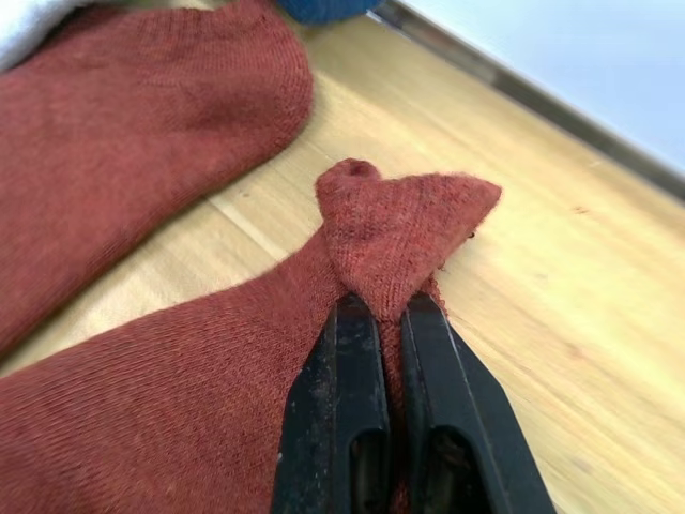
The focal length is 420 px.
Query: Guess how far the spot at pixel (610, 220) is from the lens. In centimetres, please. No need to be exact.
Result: 13 centimetres or so.
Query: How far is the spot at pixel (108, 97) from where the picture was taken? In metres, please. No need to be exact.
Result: About 0.13 metres from the camera.
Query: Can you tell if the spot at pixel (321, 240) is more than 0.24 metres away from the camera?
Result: nope
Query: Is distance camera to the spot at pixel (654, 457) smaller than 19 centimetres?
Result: yep
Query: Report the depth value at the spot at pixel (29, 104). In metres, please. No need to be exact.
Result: The camera is 0.13 metres from the spot at pixel (29, 104).
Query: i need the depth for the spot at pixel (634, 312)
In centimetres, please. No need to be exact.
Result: Somewhere near 12 centimetres.
